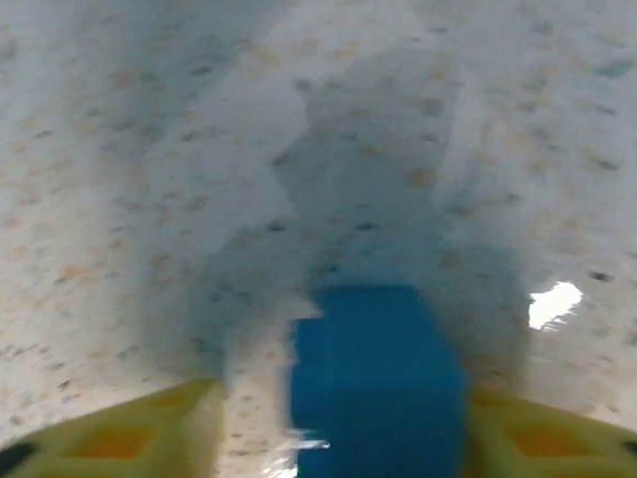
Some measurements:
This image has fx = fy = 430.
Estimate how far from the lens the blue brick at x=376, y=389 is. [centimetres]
6.0
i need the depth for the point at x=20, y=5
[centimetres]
7.9
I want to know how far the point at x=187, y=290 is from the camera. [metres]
0.091
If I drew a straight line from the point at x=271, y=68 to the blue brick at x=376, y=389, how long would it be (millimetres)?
57
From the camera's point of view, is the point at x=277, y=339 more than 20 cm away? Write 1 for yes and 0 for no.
0
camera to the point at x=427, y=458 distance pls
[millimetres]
64
